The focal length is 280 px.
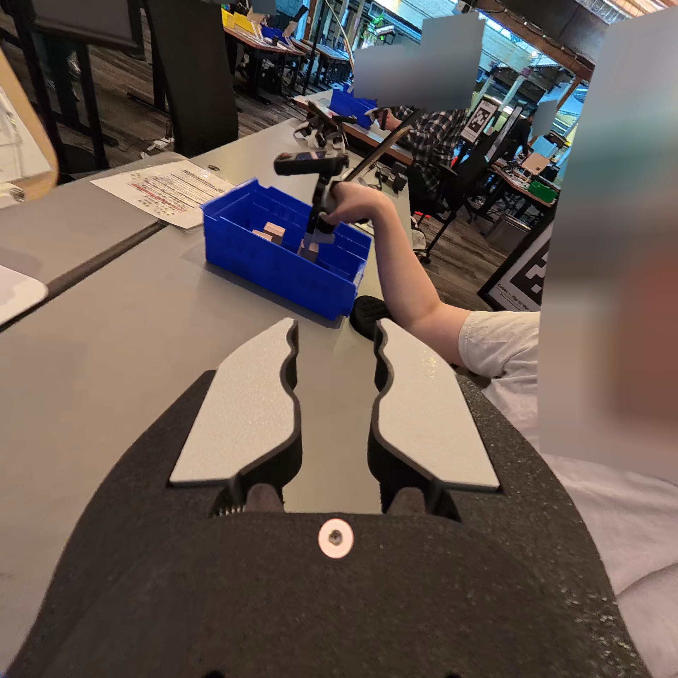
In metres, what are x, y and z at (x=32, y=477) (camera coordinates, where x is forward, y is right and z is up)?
(0.253, -0.272, -0.123)

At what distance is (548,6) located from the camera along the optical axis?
409.9cm

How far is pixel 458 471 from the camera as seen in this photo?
65 mm

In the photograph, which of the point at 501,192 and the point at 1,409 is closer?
the point at 1,409

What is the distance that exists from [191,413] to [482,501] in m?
0.074

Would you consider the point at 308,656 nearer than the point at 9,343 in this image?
Yes

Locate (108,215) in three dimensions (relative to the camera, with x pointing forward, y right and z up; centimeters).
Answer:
(50.6, -41.0, 22.0)

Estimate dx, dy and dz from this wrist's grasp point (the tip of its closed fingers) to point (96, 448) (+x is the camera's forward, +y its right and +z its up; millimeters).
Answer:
(139, -241, -117)

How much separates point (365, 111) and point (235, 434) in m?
2.114

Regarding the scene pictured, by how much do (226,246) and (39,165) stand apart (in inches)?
8.94

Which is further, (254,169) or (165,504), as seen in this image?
(254,169)

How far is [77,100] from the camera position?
87.71 inches

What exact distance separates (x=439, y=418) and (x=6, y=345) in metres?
0.455

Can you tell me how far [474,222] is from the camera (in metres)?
4.484

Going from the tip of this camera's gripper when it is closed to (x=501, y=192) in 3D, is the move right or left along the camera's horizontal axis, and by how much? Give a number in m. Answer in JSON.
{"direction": "right", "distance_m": 2.528}

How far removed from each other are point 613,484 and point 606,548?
0.057 metres

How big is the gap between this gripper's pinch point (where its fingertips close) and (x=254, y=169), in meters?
1.022

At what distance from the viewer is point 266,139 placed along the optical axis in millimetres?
1212

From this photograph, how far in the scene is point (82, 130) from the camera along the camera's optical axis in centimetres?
192.7

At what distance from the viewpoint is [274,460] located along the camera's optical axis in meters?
0.068

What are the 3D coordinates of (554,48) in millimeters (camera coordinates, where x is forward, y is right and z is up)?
(4620, 3501, 4723)

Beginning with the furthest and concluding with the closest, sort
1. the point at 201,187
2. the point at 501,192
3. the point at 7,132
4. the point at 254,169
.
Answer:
the point at 501,192
the point at 254,169
the point at 201,187
the point at 7,132

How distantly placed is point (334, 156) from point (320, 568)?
1.810 ft

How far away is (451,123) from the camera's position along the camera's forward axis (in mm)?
1936

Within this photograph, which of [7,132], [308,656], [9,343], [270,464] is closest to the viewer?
[308,656]

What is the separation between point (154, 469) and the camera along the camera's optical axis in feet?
0.208

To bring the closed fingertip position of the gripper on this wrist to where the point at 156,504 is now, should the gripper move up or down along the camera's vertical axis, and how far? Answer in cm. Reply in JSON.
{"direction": "down", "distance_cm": 4.1}
